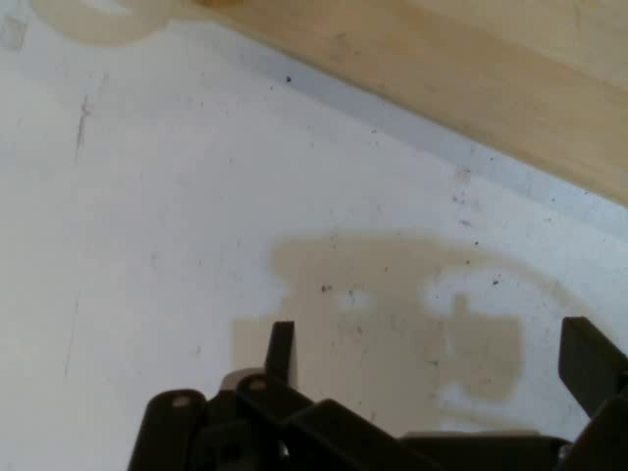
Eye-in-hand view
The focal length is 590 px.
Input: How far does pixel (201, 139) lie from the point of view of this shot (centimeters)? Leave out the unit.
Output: 34.3
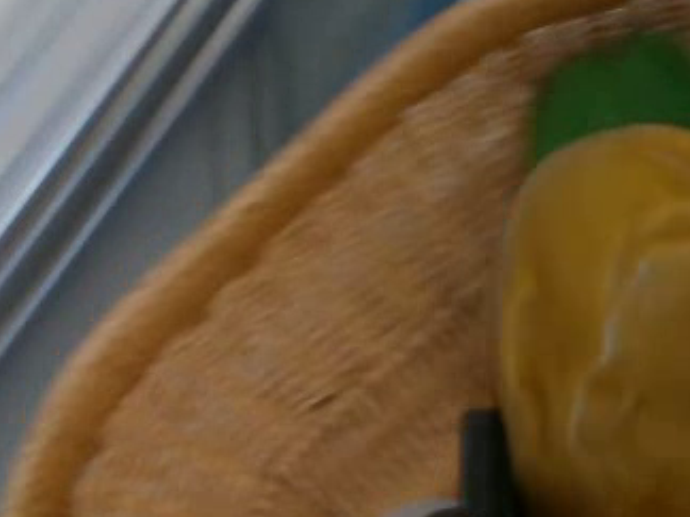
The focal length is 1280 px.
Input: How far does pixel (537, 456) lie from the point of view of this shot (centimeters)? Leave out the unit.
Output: 15.3
